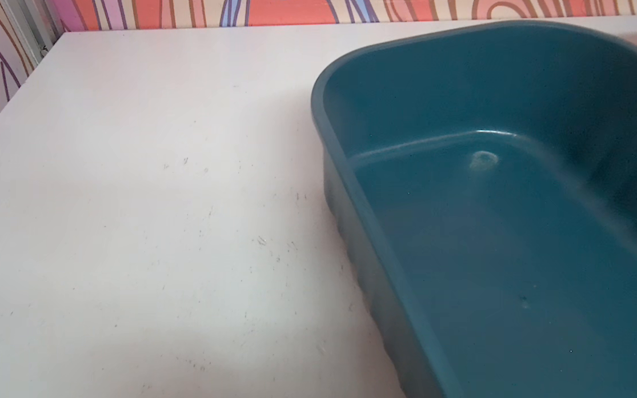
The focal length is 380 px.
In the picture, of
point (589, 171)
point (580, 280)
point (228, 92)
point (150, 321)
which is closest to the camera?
point (150, 321)

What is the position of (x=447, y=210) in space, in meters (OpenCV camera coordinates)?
(0.069, 0.007, 0.228)

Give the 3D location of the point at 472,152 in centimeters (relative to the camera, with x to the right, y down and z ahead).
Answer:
(9.1, -2.6, 25.8)

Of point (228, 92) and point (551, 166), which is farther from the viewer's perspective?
point (228, 92)

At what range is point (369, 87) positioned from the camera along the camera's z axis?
233 millimetres

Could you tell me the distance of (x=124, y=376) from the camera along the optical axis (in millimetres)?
156

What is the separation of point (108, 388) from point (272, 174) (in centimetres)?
14.4

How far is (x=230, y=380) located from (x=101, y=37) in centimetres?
36.3

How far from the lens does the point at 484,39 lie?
228mm

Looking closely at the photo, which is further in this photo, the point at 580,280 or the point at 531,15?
the point at 531,15

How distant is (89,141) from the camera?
261 mm

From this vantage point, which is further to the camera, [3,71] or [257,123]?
[3,71]

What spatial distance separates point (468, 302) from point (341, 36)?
262 millimetres

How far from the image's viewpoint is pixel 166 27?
413 mm

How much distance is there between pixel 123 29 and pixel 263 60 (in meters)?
0.17

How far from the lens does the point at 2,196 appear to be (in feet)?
0.73

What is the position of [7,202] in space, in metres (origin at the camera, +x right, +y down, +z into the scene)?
(-0.204, 0.002, 0.220)

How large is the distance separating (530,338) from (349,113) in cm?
13.8

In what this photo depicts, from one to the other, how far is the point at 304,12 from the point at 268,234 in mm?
284

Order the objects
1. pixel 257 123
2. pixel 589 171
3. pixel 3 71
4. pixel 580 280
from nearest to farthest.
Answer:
1. pixel 580 280
2. pixel 589 171
3. pixel 257 123
4. pixel 3 71

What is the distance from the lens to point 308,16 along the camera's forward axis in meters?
0.42

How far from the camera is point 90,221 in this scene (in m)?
0.21

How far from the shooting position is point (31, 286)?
0.602ft
